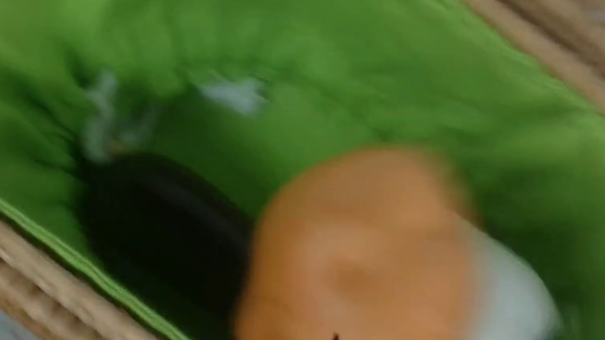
How far from the camera would you say the surface at column 190, row 227 is? Answer: approx. 28.0 centimeters
distance camera the surface at column 121, row 18 Answer: approx. 28.7 centimeters
What's the as-the-crow-flies distance from the surface at column 9, row 5 to the surface at column 190, row 227? Answer: approx. 10.1 centimeters
Can you tell me whether the surface at column 9, row 5 or the surface at column 108, row 106 is closer to the camera? Answer: the surface at column 9, row 5
Could you estimate how far the surface at column 140, row 191 is from the camera? Answer: approx. 28.3 centimeters
The surface at column 436, row 112 is how far from the camera? Answer: approx. 31.8 centimeters
How far does the camera sit from the surface at column 255, row 25? Answer: approx. 31.6 centimeters
In the actual world, the surface at column 255, row 25 is how far from the surface at column 140, row 191? Answer: approx. 8.9 centimeters
